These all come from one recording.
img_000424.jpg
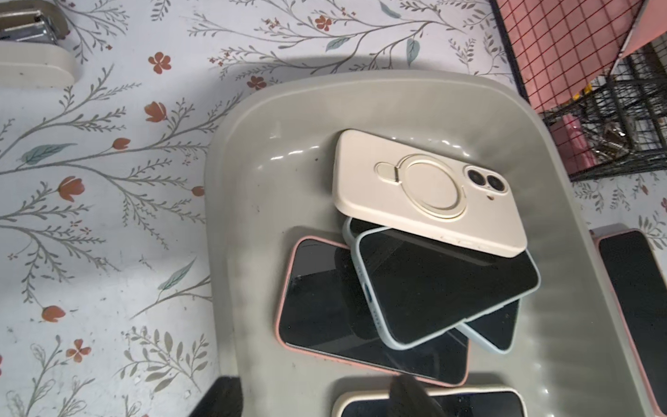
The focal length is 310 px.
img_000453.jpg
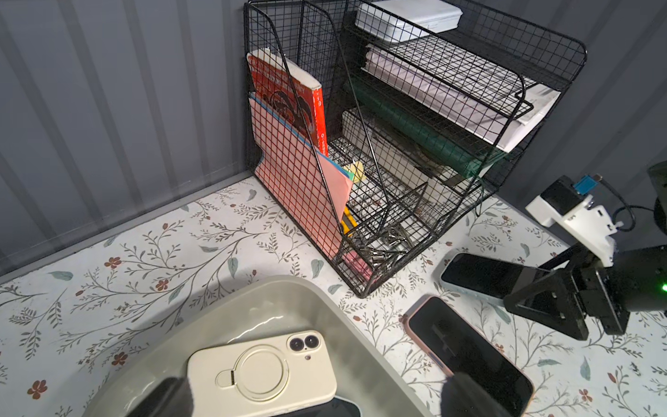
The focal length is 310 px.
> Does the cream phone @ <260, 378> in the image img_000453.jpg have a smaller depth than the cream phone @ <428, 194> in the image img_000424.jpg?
no
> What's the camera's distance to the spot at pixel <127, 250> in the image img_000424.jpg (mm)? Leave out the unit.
198
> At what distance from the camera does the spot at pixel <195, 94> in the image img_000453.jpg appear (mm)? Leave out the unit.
430
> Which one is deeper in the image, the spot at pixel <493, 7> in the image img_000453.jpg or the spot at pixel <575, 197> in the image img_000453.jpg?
spot at pixel <493, 7> in the image img_000453.jpg
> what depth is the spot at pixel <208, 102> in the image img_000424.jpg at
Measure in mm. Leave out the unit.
240
